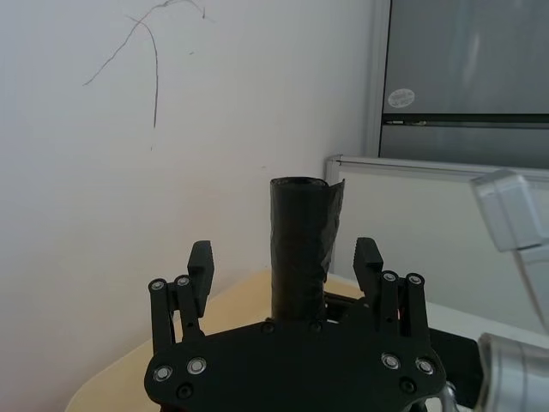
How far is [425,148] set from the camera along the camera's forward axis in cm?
99.7

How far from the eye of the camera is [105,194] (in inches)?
13.57

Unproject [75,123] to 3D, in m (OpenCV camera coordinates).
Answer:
(-0.183, -0.071, 0.305)

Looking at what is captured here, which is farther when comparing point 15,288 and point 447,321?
point 447,321

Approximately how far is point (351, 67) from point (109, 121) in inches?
24.63

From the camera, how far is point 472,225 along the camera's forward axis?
0.701 metres

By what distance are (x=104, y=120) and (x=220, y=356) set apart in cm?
29.5

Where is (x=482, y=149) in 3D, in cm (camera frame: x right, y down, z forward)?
(56.7, -14.0, 92.1)

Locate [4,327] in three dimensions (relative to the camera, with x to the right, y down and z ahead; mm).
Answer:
(-237, 111, 292)

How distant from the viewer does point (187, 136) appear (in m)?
0.417

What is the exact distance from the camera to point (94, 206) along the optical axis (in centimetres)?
33.8

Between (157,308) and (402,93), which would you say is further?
(402,93)

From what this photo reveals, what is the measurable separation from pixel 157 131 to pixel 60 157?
0.106m

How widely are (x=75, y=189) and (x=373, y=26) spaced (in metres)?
0.832

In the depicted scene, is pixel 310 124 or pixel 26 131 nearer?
pixel 26 131

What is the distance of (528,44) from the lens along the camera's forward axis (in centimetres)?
82.2

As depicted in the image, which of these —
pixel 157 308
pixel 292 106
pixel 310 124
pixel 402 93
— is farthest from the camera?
pixel 402 93

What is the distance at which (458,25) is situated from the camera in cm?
88.8

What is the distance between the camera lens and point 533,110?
0.844 m

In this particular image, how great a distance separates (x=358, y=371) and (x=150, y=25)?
0.369 meters

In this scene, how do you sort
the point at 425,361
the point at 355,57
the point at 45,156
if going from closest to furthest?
the point at 425,361 < the point at 45,156 < the point at 355,57

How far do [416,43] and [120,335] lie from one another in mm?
1005

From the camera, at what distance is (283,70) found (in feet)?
1.841
